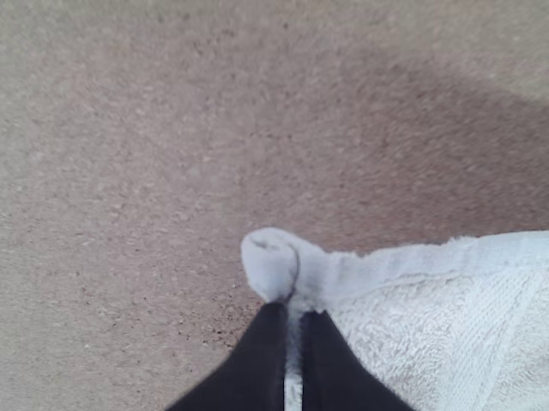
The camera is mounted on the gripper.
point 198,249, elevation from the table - 0 mm
